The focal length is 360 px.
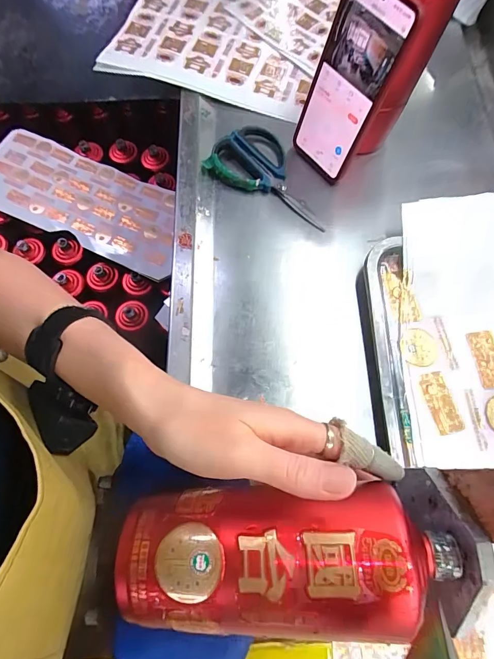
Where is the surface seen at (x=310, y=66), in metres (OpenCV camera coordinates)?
(0.090, -0.367, 0.536)

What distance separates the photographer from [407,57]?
1.164ft

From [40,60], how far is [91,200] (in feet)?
1.745

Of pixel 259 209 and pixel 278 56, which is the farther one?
pixel 278 56

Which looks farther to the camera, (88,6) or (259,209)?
(88,6)

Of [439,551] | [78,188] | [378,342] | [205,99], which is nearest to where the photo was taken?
[439,551]

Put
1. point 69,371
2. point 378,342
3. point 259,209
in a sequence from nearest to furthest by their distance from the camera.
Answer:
point 69,371 < point 378,342 < point 259,209

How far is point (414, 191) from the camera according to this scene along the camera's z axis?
454mm

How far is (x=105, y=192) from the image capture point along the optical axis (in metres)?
0.925

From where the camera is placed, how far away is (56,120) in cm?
106.8

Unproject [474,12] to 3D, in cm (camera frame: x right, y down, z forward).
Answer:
(36.6, -50.5, 61.7)

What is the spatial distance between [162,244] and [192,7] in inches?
17.15

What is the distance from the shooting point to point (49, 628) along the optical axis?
18.9 cm

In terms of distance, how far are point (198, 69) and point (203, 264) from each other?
29.0 cm

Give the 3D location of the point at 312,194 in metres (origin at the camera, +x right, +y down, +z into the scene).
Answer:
(0.080, -0.160, 0.448)

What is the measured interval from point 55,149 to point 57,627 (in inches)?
42.01

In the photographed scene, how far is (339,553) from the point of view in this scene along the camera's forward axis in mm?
181

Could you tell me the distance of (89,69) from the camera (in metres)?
1.064

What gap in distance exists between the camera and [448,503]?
0.219 m

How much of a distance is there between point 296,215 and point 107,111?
0.896 metres

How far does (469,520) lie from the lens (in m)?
0.206

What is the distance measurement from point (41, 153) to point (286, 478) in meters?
1.097

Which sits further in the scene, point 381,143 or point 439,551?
point 381,143
